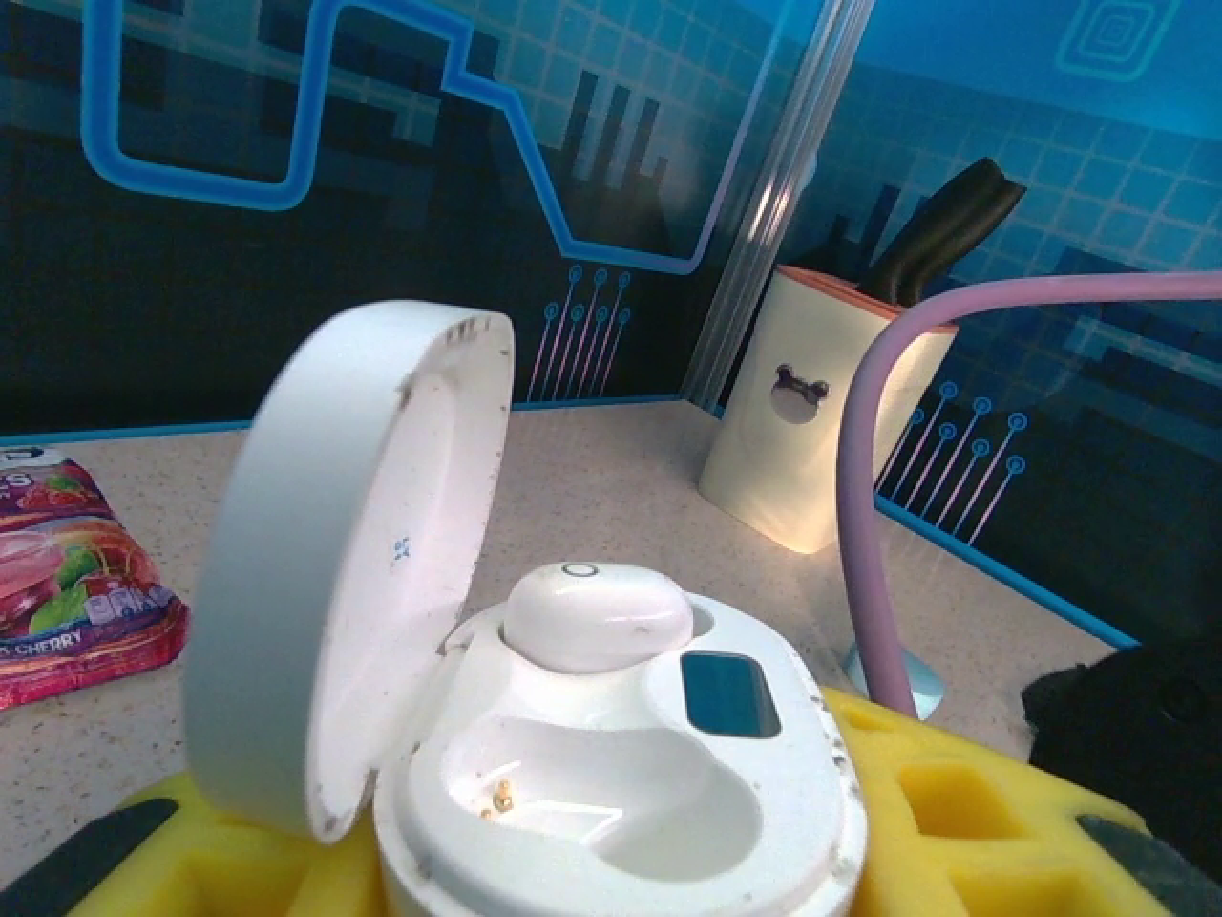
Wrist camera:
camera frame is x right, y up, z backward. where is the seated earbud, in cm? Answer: (-0.3, -1.6, -7.5)
